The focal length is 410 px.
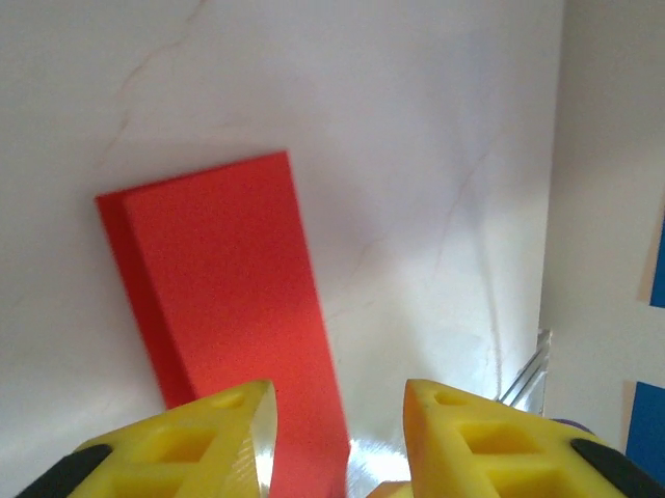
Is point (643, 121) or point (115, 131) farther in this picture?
point (643, 121)

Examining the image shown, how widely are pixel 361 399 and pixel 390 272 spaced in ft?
0.31

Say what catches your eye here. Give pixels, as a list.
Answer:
- sheet [223,301]

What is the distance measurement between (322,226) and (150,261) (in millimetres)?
107

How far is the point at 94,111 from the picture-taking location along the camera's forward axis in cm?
14.6

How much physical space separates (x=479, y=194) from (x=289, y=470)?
29.4 cm

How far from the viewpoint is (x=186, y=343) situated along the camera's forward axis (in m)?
0.17

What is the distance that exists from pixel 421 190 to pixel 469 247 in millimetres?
111

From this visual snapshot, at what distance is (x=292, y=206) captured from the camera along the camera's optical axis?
0.22 metres

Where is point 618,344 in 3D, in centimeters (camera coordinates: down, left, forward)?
(14.7, -43.5, 61.5)

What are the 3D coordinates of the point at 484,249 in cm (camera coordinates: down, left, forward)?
(0.1, -15.8, 42.4)

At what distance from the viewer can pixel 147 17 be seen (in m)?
0.15

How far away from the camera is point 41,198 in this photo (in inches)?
5.43

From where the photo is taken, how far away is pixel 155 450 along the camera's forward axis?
6.7 cm

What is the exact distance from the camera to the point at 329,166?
0.24 m

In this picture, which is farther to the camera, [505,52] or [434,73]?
[505,52]

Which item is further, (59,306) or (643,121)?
(643,121)

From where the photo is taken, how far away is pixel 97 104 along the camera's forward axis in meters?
0.15
